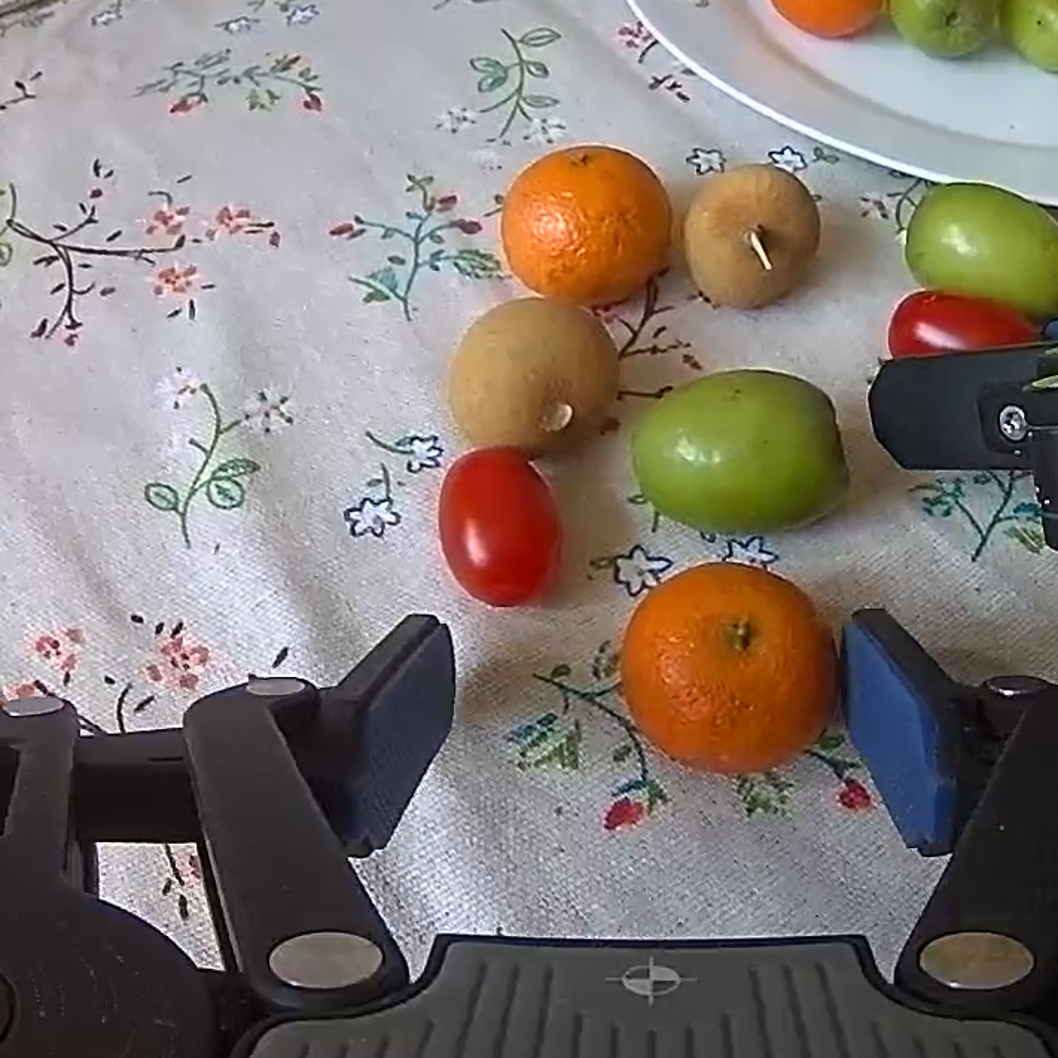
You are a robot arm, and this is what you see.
Drawing a vertical divider line midway between the green fruit near column 740, row 453 and the red fruit near column 500, row 526, which side of it is the red fruit near column 500, row 526 on, right or left?
left
Which way should the green fruit near column 740, row 453 slide to get closer to the centre of the photo, left or right?
left
